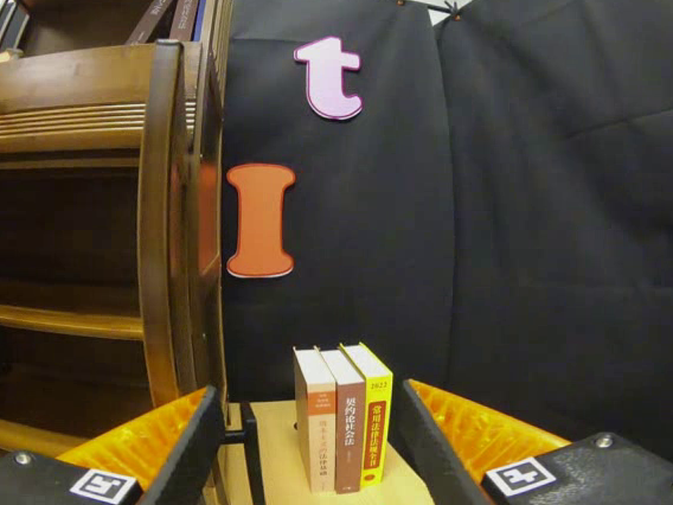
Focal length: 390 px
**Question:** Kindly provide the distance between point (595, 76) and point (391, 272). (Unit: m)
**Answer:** 0.811 m.

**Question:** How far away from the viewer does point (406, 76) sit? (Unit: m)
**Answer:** 1.059 m.

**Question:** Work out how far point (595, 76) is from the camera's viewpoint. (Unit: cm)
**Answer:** 64.2 cm.

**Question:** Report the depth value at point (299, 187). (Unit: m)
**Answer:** 0.996 m.

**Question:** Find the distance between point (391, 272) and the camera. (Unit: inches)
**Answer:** 42.5 in.

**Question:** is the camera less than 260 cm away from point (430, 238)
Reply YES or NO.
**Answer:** YES.

